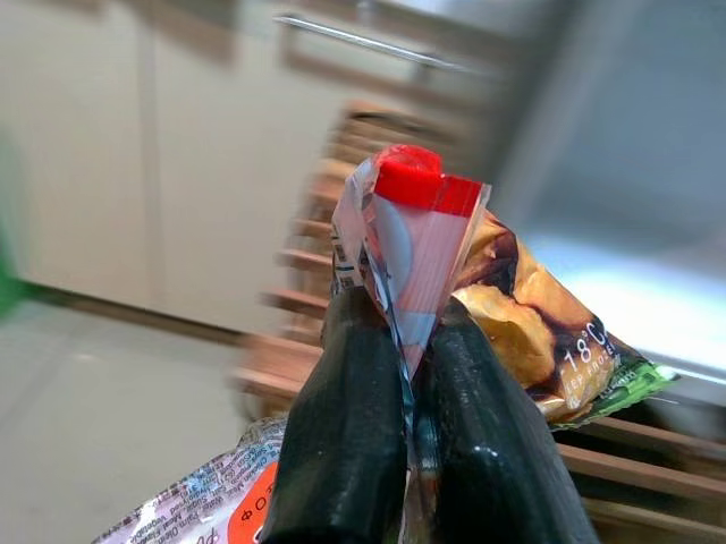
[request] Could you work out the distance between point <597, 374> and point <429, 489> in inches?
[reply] 2.6in
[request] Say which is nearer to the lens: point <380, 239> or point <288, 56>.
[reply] point <380, 239>
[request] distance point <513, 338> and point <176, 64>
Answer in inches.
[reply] 26.9in
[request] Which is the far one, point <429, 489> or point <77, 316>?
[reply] point <77, 316>
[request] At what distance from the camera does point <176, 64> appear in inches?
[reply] 25.3in
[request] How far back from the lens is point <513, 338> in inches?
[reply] 4.1in
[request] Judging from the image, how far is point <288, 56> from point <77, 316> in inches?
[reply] 30.0in
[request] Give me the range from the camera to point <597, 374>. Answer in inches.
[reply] 4.3in
